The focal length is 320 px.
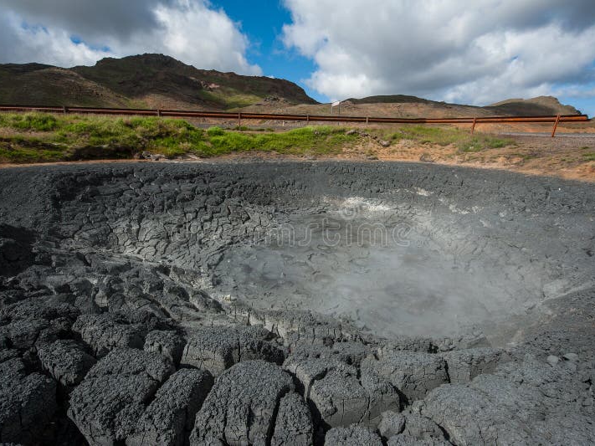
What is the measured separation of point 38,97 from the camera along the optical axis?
44.1m

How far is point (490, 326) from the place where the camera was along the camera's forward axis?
19.5 feet

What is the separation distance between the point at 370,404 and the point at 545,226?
790 centimetres

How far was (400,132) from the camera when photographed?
57.6ft

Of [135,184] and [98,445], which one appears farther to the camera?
[135,184]

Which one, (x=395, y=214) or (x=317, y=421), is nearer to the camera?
(x=317, y=421)

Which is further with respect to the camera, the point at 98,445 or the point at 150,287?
the point at 150,287

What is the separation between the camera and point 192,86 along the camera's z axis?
2648 inches

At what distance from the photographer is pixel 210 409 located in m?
2.78

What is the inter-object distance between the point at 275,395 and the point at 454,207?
945 centimetres

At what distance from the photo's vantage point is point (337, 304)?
683cm

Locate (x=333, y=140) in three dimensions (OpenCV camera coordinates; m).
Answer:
(1.93, -4.42, 16.99)

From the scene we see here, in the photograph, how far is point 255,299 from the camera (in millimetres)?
6889

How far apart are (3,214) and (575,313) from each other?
1165 cm

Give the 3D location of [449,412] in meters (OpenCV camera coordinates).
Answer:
(1.38, 1.72, 2.86)

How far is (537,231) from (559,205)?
1315 mm

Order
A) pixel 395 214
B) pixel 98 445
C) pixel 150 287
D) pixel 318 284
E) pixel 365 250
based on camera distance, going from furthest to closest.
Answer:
pixel 395 214, pixel 365 250, pixel 318 284, pixel 150 287, pixel 98 445

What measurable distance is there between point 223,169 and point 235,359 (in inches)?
353

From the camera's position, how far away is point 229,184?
10972mm

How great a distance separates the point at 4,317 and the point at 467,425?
5.14 meters

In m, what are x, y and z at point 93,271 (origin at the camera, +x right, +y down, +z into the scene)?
(-3.96, 0.94, 6.10)

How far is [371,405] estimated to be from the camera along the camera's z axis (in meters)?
2.98

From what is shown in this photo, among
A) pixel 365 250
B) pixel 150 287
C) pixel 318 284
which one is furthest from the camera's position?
pixel 365 250
